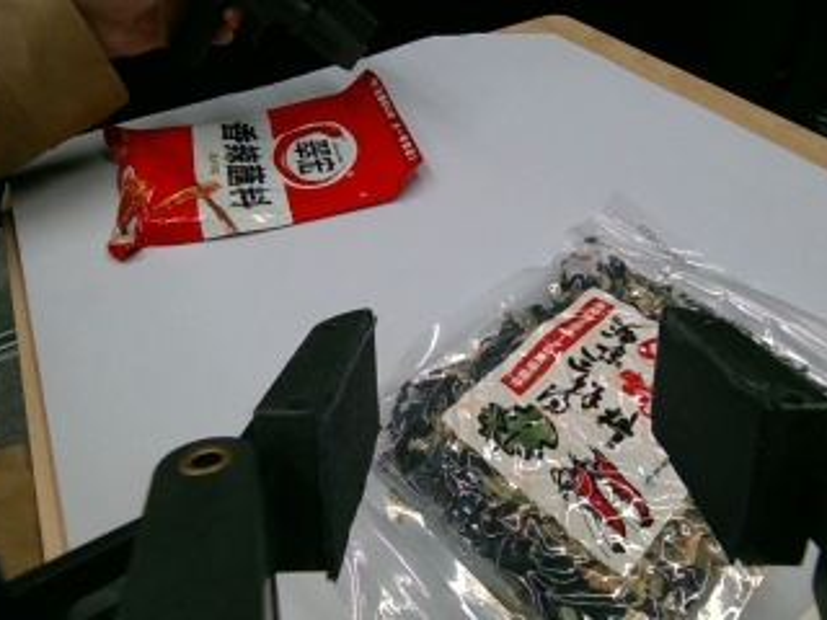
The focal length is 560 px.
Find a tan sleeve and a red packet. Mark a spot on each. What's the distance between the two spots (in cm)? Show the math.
Tan sleeve: pixel (24, 86), depth ≈ 36.8 cm
Red packet: pixel (319, 161), depth ≈ 42.5 cm
Difference in the image plane ≈ 18.3 cm
Depth difference = 42.5 − 36.8 = 5.7 cm
Distance = √(difference in the image plane² + depth difference²) = √(18.3² + 5.7²) = 19.2 cm
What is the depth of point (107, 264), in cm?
35.6
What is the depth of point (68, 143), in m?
0.455
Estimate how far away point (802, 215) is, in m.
0.371
